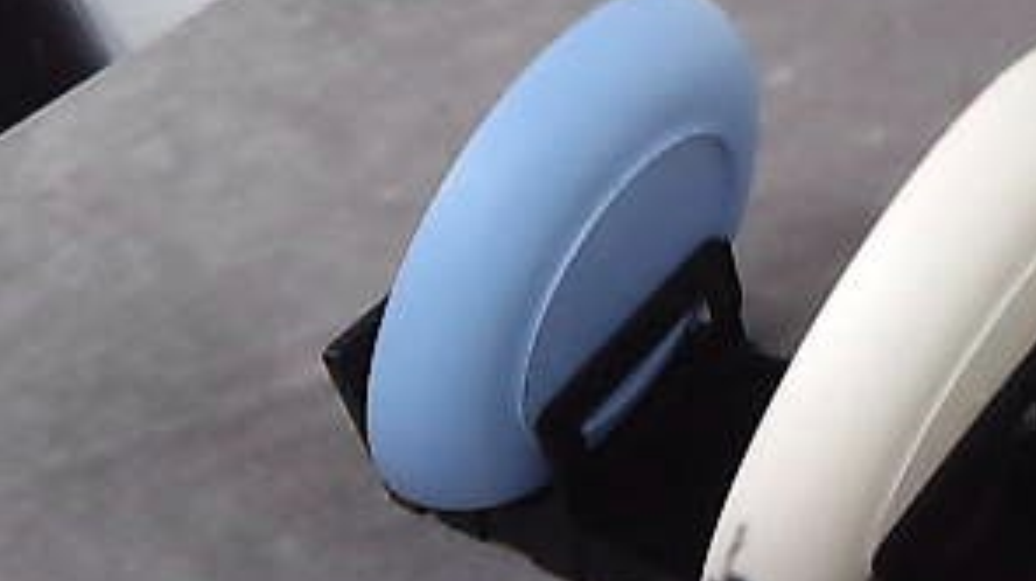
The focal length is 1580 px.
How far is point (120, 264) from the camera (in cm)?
80.2
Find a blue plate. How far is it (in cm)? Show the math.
Position in the image: (614, 155)
Opposite edges: (383, 473), (726, 21)
Size in the image = sqrt((726 - 383)^2 + (473 - 21)^2) = 567 px
Real size ≈ 18.4 cm
Depth = focal length * real size / size in the image = 1580 * 18.4 / 567 = 51.3 cm
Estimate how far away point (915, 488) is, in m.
0.42
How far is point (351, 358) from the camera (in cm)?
57.7
